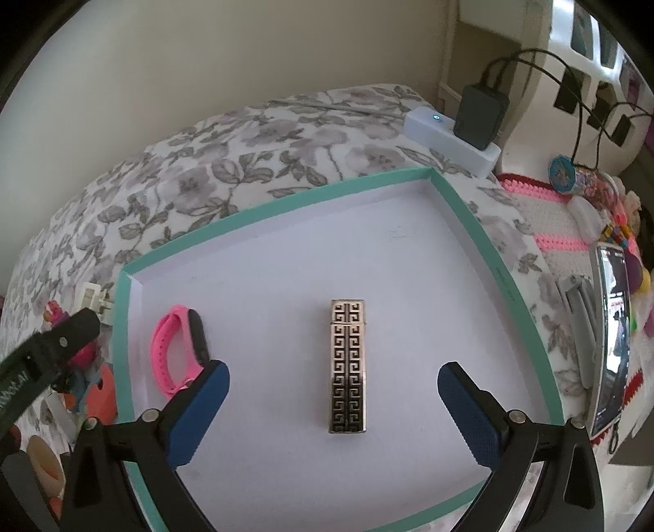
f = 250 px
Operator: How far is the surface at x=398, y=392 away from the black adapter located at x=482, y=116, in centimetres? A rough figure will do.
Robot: Around 25 centimeters, point to point.
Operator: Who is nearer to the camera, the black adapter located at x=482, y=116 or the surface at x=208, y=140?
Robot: It's the black adapter located at x=482, y=116.
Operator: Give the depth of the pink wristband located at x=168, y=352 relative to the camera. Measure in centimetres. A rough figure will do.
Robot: Approximately 16 centimeters.
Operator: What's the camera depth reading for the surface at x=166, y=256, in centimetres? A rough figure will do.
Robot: It's 18 centimeters away.
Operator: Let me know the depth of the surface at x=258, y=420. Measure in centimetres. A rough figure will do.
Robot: It's 14 centimeters away.
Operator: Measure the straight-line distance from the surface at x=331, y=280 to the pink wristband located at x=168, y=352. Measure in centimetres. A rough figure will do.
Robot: Around 14 centimeters, point to point.
